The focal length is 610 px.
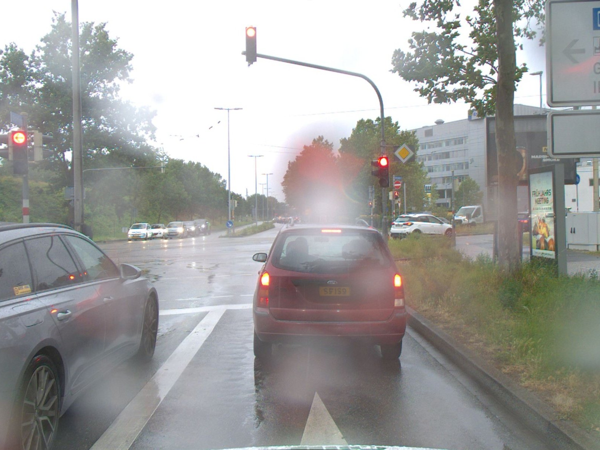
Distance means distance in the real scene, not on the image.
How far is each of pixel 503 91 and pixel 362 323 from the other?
10.3ft

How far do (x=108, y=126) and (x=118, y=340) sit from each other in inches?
2625

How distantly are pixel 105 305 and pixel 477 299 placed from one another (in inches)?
252

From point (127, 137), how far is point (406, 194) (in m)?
61.3

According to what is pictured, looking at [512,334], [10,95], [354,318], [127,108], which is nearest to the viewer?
[354,318]

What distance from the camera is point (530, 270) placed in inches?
402

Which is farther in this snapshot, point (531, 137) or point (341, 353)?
point (531, 137)

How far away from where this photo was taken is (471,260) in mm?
13345

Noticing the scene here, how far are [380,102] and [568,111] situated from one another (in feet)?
32.7

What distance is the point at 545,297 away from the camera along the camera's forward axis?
9362 millimetres

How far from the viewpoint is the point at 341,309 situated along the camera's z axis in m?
6.06

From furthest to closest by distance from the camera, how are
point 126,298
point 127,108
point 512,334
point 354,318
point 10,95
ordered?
point 127,108, point 10,95, point 512,334, point 354,318, point 126,298

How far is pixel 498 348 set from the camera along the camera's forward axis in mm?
6494

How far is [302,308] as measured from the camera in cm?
608

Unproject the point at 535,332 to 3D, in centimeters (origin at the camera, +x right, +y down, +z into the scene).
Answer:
(267, 117, 683)

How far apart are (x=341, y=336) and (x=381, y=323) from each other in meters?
0.42

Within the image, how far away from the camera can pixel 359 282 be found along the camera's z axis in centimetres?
608

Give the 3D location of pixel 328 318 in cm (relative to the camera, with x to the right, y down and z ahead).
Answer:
(28, 89, 605)

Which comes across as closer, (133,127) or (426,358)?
(426,358)

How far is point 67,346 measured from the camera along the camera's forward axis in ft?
22.9

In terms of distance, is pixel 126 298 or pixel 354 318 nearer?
pixel 126 298

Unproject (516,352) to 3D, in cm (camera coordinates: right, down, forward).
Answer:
(250, 140, 697)

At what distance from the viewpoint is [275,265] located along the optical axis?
614 centimetres
